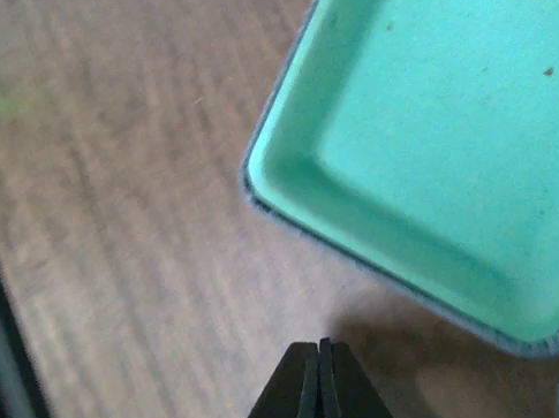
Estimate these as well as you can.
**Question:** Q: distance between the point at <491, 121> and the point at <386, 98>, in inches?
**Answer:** About 0.9in

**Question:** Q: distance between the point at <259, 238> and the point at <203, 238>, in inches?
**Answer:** About 0.6in

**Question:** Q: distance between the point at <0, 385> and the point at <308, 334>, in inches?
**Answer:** About 4.4in

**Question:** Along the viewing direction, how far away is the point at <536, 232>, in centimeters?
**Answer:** About 8.4cm

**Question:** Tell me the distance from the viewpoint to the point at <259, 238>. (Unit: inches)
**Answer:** About 4.3in

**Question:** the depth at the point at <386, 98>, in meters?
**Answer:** About 0.096m

